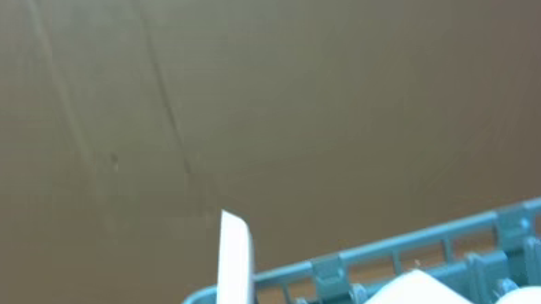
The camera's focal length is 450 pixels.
> Which is nearer to the camera, would you say: the spot at pixel (364, 264) or the spot at pixel (442, 131)? Tell me briefly.
The spot at pixel (364, 264) is nearer.
> Work out how far the spot at pixel (78, 290) is from the spot at pixel (96, 95). Measure in centimetres. A rough figure will do. Tell me briefly.
Looks like 31 cm.
> Give me the range from the camera to the spot at pixel (172, 135). Measure in centimetres. A rough figure will do. Tell me briefly.
Roughly 61 cm.
> Tell me how far into the scene the spot at pixel (96, 95) sits, measured from the camera. Measure in centimetres. A rough figure will do. Tell me briefly.
Around 60 cm.
> Is the spot at pixel (122, 46) less than 25 cm away from where the picture was taken?
no
> Tell me how far it is between the spot at pixel (442, 131) and the spot at pixel (240, 156). Measure in centimetres. A rough figure will do. Tell me briefly.
Around 26 cm.
